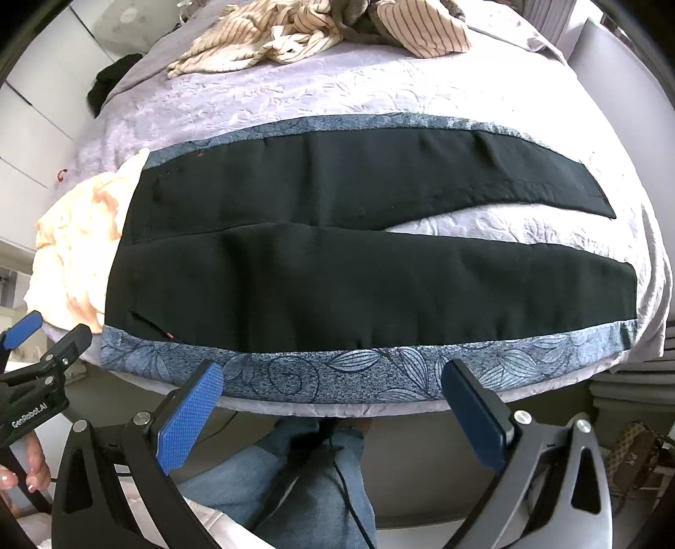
Input: Which object has the greater depth, pixel x=162, y=231 or pixel x=184, y=105?
Output: Pixel x=184, y=105.
Input: Is pixel x=125, y=350 less than 50 cm from the camera? Answer yes or no.
Output: Yes.
Input: I need the actual distance from pixel x=491, y=227 to pixel x=162, y=231, not the on-screen one.
Output: Around 40.8 cm.
Input: What's the distance to pixel x=128, y=167 from the camera position?
Output: Around 33.6 cm.
